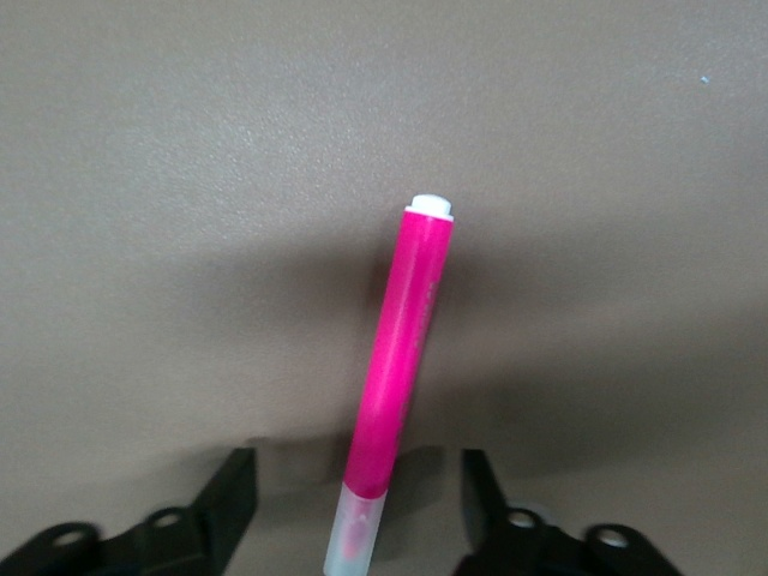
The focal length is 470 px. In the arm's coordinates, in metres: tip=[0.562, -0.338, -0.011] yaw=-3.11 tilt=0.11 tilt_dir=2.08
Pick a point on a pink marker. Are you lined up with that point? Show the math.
Pink marker: at (401, 348)
Spot straight below the gripper: (358, 469)
Error right in the picture ≈ 0.015 m
Error up in the picture ≈ 0.051 m
Picture right, in the arm's axes = (cos(yaw), sin(yaw)) = (cos(-3.11), sin(-3.11)) = (-1.000, -0.032)
Picture up, in the arm's axes = (-sin(yaw), cos(yaw)) = (0.032, -1.000)
Move = error right * picture right + error up * picture up = 0.015 * (-1.000, -0.032) + 0.051 * (0.032, -1.000) = (-0.013, -0.051) m
Goal = tip + move = (0.562, -0.338) + (-0.013, -0.051) = (0.549, -0.389) m
Distance to move = sqrt((-0.013)^2 + (-0.051)^2) = 0.053 m
Lined up (within 0.02 m)? 0.053 >= 0.02, so no
